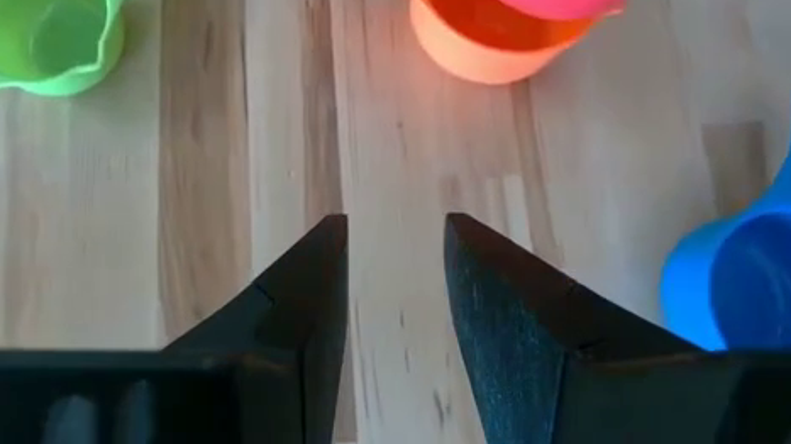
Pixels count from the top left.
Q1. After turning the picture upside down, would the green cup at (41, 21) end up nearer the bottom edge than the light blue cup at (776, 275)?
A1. yes

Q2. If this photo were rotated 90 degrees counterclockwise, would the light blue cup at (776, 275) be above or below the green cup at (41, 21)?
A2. above

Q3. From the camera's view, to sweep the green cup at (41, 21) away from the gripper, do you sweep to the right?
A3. no

